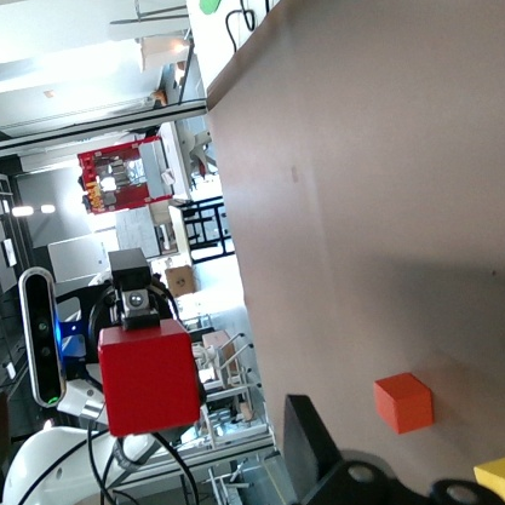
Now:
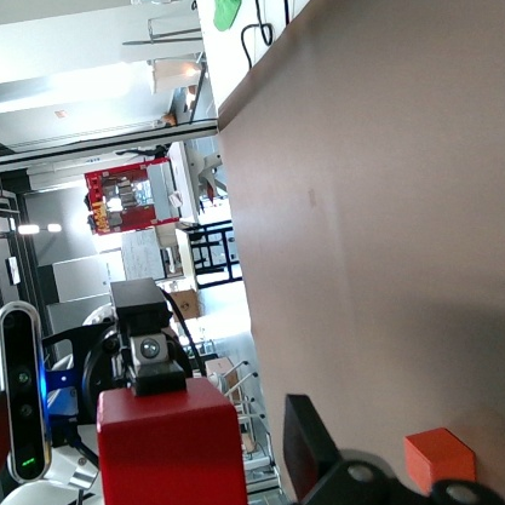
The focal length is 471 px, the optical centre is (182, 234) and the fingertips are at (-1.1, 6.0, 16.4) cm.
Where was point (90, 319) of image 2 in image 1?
[94, 281]
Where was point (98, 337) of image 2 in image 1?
[100, 295]
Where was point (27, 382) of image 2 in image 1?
[45, 329]
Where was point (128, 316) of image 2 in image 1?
[121, 277]
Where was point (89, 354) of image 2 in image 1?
[93, 308]
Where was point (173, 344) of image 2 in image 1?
[154, 297]
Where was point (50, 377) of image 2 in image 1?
[63, 326]
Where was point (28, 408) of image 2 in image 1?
[47, 350]
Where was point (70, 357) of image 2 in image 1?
[79, 312]
